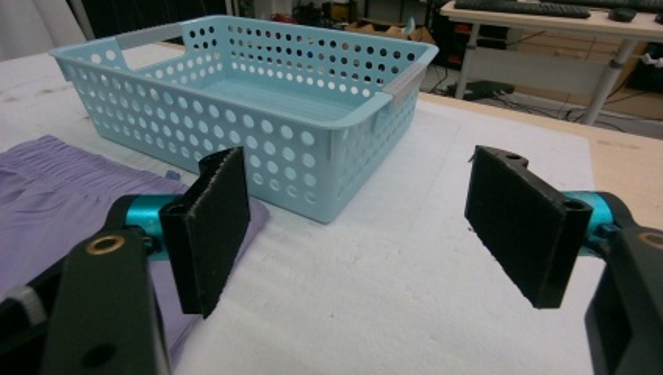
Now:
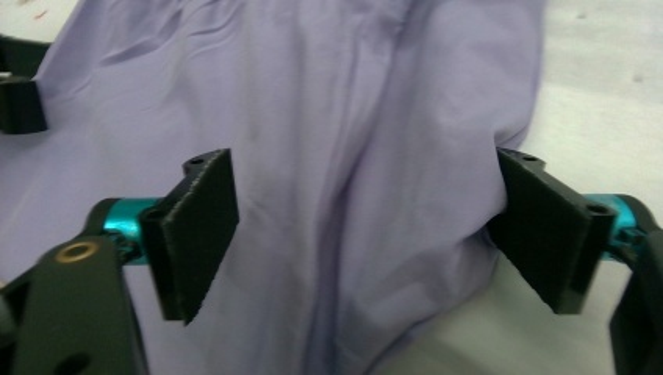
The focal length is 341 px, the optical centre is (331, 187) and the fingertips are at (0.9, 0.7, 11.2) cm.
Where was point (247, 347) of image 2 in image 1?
out of view
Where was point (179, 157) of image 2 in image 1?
out of view
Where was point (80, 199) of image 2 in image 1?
out of view
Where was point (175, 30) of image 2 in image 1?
[10, 202]
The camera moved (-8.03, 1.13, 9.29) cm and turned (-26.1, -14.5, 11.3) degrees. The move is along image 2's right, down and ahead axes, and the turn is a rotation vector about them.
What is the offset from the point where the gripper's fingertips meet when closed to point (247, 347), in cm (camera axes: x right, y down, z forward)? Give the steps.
Same point in image 1: out of view, so can't triangulate
Depth by eye ~ 9.1 cm
Right of the camera = (x - centre x) * depth / focal length = (247 - 331) * 9.1 / 341 = -2.2 cm
Down from the camera = (y - centre y) * depth / focal length = (347 - 187) * 9.1 / 341 = 4.3 cm
From the fingertips = (right, down, depth) - fingertips = (-2.2, 4.3, 9.1) - (0.9, 0.7, 11.2) = (-3.1, 3.6, -2.1) cm
Would the fingertips close on that exact spot? no
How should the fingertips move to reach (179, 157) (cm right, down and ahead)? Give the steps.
Same point in image 1: out of view, so can't triangulate
Depth by eye ~ 13.0 cm
Right of the camera = (x - centre x) * depth / focal length = (179 - 331) * 13.0 / 341 = -5.8 cm
Down from the camera = (y - centre y) * depth / focal length = (157 - 187) * 13.0 / 341 = -1.1 cm
From the fingertips = (right, down, depth) - fingertips = (-5.8, -1.1, 13.0) - (0.9, 0.7, 11.2) = (-6.7, -1.8, 1.8) cm
Would the fingertips close on that exact spot? no
